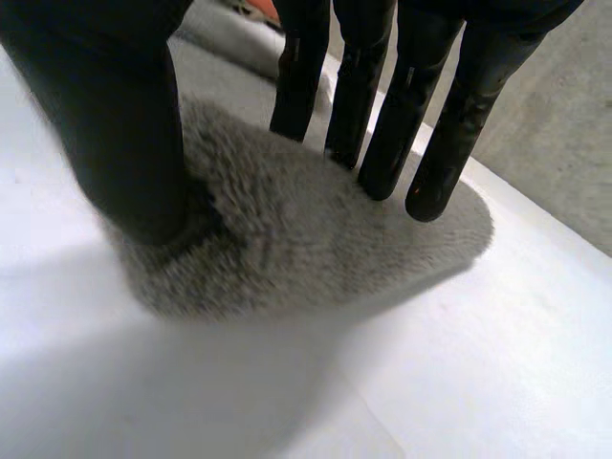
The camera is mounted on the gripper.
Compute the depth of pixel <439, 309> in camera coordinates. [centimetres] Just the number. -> 19.1
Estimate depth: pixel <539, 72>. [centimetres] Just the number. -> 53.5
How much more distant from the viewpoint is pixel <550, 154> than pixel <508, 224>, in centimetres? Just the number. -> 16.7
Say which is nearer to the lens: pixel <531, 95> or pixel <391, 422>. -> pixel <391, 422>
